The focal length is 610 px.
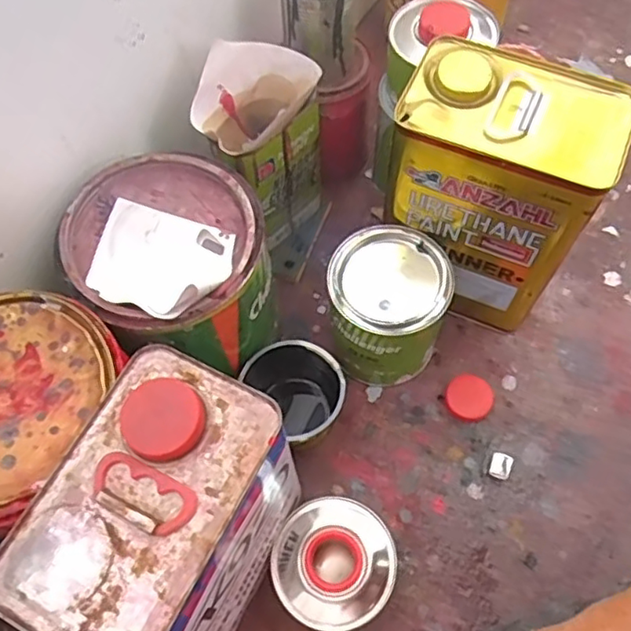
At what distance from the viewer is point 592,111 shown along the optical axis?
0.46 meters

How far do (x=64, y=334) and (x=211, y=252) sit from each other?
0.13m

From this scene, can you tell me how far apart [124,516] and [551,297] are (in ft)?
1.67

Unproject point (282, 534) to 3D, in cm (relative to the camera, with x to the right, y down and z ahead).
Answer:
(-2.7, 17.9, 50.4)

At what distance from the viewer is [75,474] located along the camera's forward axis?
1.160ft

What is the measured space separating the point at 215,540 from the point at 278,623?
24.7 centimetres

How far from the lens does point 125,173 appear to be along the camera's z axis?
0.52m

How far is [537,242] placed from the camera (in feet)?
1.64

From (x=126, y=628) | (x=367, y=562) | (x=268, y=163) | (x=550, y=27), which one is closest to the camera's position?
(x=126, y=628)

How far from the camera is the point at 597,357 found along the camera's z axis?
63.5 centimetres

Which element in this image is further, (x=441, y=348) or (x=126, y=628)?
(x=441, y=348)

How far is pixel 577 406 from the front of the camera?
613 mm

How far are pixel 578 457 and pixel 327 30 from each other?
0.47 metres

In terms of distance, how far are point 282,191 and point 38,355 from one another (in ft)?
0.97

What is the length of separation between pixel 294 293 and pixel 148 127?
0.23 meters

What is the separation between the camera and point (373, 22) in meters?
0.92

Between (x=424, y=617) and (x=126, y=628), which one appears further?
(x=424, y=617)

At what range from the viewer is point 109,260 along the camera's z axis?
48.6cm

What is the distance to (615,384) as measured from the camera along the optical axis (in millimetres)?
623

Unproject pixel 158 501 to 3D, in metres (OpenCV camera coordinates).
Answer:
(-0.089, 0.104, 0.346)

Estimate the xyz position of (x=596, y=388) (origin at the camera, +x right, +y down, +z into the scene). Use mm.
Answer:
(284, 73, 621)

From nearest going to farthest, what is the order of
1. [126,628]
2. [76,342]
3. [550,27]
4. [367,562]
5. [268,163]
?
1. [126,628]
2. [76,342]
3. [367,562]
4. [268,163]
5. [550,27]

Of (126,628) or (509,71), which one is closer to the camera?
(126,628)
